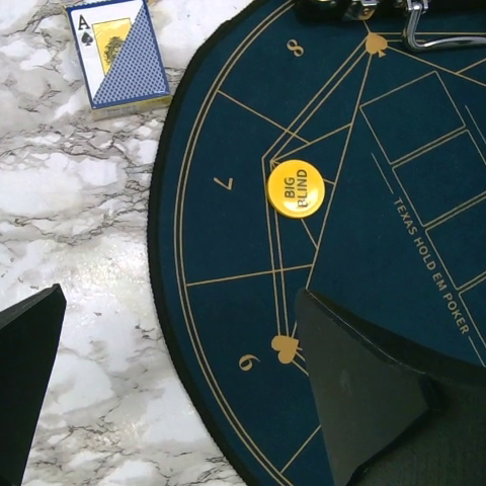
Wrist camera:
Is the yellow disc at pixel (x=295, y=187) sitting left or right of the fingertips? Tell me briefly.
Should be right.
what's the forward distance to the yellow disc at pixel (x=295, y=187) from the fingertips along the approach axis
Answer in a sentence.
I'd say 174mm.
